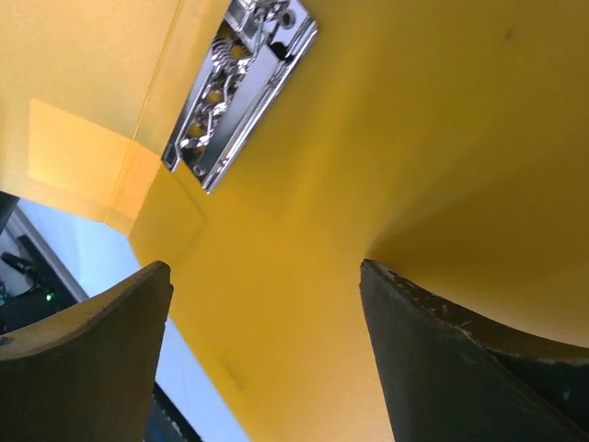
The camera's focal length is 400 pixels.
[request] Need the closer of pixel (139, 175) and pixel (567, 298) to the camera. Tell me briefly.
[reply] I'd say pixel (567, 298).
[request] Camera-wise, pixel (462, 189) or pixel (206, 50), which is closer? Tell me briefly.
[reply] Looks like pixel (462, 189).
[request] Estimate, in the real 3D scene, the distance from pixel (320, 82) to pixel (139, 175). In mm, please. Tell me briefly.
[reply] About 136mm, straight-line.
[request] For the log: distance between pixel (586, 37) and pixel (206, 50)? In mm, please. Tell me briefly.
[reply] Somewhere around 123mm.
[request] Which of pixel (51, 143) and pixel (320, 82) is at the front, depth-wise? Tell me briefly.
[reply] That would be pixel (320, 82).
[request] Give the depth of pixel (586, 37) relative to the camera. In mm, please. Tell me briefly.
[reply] It's about 89mm away.
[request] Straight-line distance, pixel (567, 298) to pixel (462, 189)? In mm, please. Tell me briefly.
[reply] Roughly 40mm.
